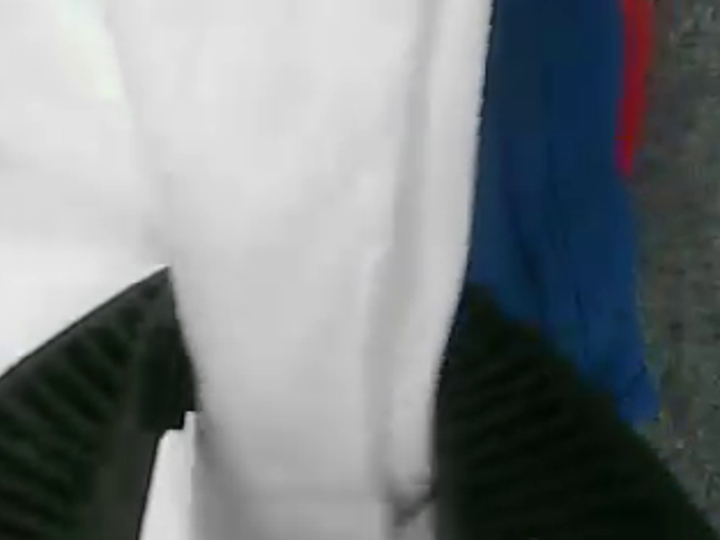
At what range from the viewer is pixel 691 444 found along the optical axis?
0.25 metres

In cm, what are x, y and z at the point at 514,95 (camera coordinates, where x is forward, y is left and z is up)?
(16.1, -2.4, 2.7)

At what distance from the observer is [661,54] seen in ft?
0.76

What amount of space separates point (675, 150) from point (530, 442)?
15.1cm

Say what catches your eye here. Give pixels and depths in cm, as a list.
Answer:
- blue shirt (560,81): 16.2 cm

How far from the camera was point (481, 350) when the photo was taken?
0.11m

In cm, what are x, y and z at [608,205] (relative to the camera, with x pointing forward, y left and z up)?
(16.8, -3.9, 1.0)

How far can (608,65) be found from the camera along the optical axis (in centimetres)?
16.5

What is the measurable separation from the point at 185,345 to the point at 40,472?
0.104 ft

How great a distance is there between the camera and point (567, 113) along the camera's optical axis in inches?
6.43

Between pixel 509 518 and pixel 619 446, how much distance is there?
15 mm

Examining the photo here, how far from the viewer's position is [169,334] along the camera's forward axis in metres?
0.12

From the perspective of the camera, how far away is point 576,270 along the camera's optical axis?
0.549ft

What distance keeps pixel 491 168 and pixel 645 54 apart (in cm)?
6.6

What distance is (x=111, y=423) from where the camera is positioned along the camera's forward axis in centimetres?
10.3
